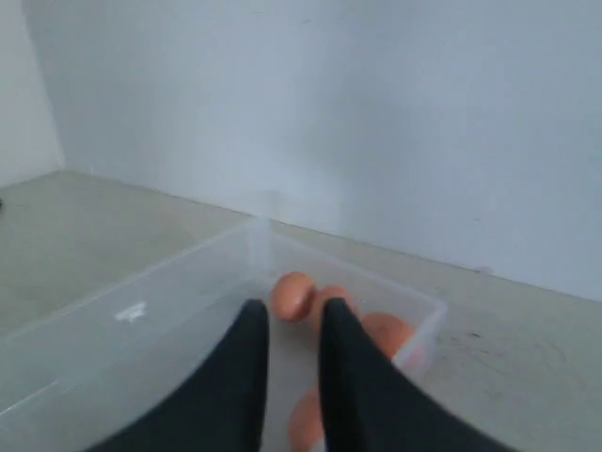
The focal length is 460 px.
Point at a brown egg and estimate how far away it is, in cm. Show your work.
Position in the image: (293, 292)
Endpoints: (285, 320), (298, 272)
Apparent size = √((298 − 285)² + (320 − 272)²) = 50 px
Real size ≈ 4.8 cm
Distance from the camera = focal length × real size / apparent size = 460 × 4.8 / 50 = 44.2 cm
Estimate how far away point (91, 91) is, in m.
0.803
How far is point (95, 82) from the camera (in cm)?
78.8
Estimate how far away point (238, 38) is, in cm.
59.9
